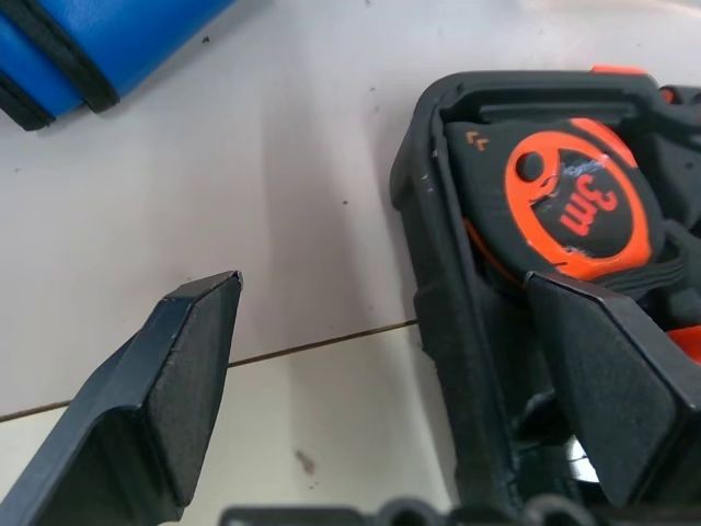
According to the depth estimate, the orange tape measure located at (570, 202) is 120 mm from the camera.
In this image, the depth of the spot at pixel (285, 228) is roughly 127 mm.
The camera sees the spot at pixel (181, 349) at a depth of 66 mm.
